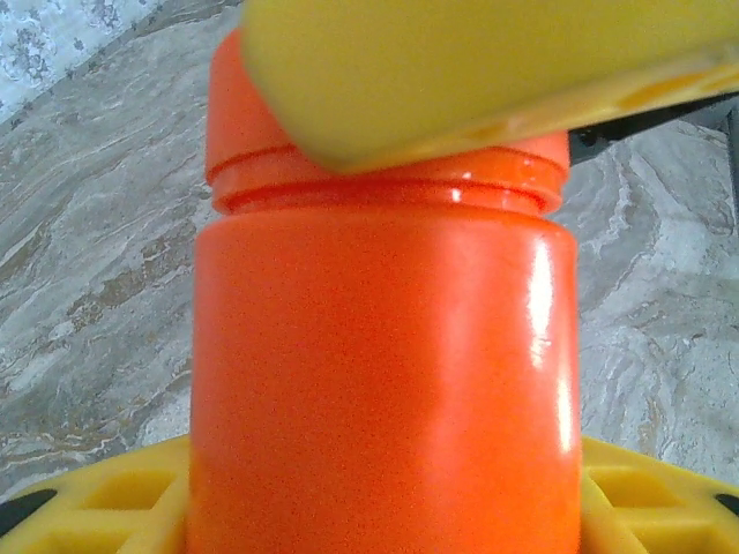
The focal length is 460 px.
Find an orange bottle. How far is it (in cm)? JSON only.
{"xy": [386, 381], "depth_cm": 4.9}
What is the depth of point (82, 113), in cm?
46.3
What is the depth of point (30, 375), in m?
0.311
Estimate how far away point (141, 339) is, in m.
0.332
